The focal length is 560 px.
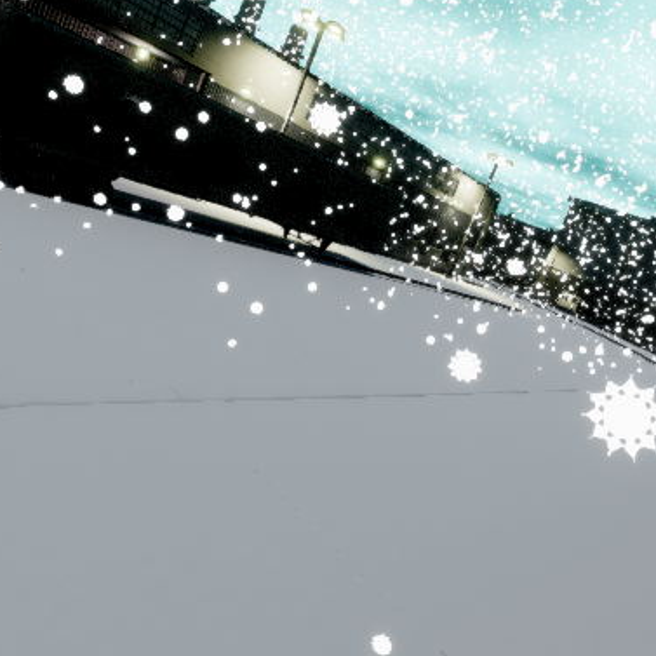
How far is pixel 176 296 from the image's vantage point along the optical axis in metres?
10.4

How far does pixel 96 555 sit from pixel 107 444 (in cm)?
128

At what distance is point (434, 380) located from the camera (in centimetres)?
1135

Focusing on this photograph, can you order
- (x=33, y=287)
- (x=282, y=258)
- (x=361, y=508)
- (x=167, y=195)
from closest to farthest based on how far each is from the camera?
(x=361, y=508) → (x=33, y=287) → (x=282, y=258) → (x=167, y=195)

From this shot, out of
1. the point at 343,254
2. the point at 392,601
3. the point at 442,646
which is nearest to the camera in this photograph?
the point at 442,646

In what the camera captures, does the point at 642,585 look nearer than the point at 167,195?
Yes

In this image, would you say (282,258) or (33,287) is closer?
(33,287)

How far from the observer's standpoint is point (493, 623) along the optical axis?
4151mm

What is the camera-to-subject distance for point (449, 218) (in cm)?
4231

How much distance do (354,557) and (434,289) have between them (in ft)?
83.5

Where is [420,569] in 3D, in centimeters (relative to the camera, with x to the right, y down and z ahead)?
(75, 188, 447)

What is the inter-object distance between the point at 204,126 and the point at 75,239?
6404mm

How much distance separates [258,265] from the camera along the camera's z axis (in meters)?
16.5

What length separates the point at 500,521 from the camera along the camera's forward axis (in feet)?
18.8

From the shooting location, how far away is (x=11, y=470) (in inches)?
159

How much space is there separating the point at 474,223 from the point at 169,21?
94.5 ft

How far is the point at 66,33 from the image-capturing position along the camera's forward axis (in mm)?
13193

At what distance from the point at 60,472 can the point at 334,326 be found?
881 centimetres

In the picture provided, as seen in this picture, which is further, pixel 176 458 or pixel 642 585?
pixel 642 585

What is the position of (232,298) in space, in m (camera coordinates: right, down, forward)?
(-1.87, -0.65, 11.69)

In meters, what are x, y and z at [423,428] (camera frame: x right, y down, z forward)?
(1.33, 1.34, 7.57)

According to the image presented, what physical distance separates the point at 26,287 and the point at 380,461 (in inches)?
212

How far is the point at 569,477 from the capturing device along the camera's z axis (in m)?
7.79
